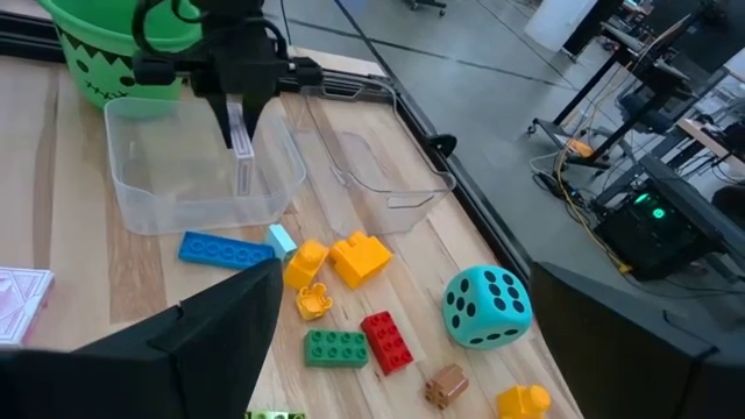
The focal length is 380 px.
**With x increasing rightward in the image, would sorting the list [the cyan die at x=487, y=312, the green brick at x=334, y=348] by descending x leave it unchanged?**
Yes

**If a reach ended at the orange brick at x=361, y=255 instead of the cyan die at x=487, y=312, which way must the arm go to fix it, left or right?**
Right

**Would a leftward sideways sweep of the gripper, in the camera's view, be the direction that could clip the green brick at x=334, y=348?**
Yes

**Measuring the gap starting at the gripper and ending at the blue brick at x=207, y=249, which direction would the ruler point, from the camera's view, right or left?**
Left

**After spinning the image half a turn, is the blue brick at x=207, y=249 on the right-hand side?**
Yes

